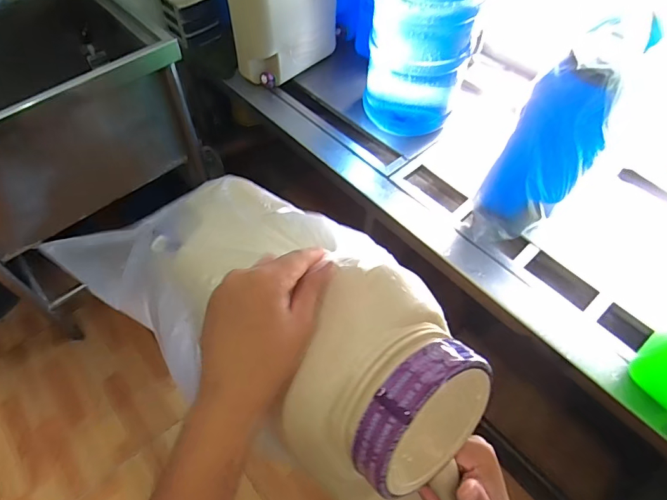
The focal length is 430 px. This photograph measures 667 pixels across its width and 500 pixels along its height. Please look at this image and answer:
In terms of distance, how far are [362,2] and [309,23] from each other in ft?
0.66

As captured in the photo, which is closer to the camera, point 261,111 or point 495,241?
point 495,241

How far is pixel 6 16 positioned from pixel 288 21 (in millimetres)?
977

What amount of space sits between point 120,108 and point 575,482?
1915mm

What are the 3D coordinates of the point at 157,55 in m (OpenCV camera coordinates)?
(-0.470, -0.520, 1.093)

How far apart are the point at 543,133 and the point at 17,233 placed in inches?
55.06

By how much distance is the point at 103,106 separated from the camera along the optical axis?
3.698ft

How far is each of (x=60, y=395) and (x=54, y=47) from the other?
1.27 metres

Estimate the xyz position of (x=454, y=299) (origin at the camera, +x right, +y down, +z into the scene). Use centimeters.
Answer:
(45.4, 18.5, 166.0)

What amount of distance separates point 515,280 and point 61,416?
4.856 ft

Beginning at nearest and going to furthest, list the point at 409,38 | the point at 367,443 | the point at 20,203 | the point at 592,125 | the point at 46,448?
the point at 367,443
the point at 592,125
the point at 409,38
the point at 20,203
the point at 46,448

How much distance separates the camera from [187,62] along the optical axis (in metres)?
1.67

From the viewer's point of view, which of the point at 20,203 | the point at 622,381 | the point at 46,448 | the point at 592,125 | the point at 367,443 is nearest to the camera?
the point at 367,443

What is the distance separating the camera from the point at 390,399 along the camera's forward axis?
27.9cm

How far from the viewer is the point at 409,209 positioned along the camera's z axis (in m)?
1.12

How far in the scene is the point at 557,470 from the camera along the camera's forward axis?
1594mm

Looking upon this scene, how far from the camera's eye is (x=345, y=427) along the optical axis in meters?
0.30

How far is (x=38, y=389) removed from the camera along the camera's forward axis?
1.54m

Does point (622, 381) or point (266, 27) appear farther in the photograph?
point (266, 27)

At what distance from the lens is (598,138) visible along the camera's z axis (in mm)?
767

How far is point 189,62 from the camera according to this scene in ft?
5.48

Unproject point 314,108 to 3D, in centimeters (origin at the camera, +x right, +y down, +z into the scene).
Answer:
(-6.5, -46.1, 136.9)
